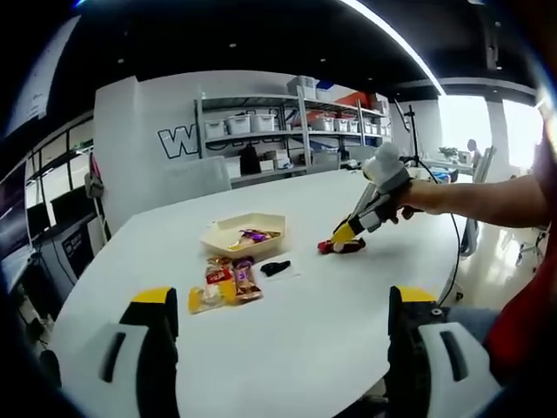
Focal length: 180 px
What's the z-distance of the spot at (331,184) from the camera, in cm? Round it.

I'd estimate 100 cm.

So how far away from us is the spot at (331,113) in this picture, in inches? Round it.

136 in.

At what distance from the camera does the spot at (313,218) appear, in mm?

The depth is 531 mm.

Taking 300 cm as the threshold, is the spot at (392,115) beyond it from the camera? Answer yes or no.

yes

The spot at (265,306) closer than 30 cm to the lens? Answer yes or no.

yes

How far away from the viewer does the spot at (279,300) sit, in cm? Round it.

24 cm or so.

